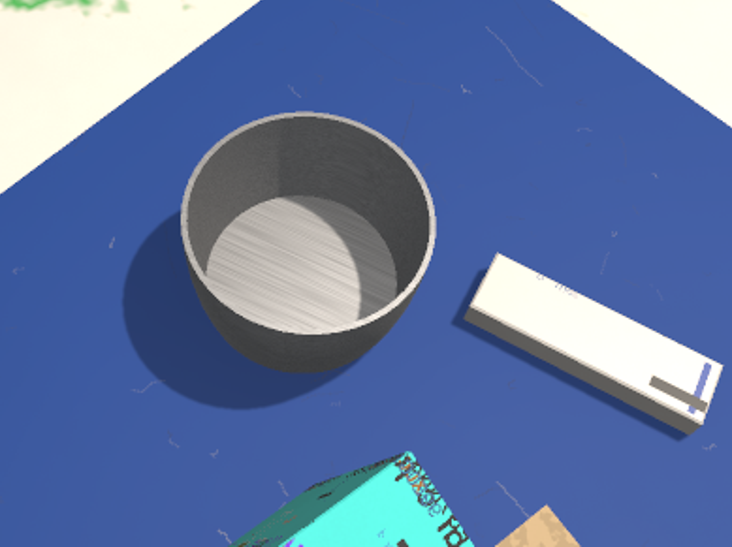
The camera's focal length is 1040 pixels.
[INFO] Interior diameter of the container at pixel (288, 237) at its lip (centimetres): 7.6
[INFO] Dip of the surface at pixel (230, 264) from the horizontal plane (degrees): 0
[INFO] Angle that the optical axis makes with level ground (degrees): 63
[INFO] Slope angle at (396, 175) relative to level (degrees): 87
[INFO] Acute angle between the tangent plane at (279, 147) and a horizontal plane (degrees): 86
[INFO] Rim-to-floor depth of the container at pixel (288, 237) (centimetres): 4.4
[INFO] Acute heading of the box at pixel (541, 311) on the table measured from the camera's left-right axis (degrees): 27
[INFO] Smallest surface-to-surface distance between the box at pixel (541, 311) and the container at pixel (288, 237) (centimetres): 2.1
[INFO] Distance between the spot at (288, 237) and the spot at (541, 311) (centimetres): 9.2
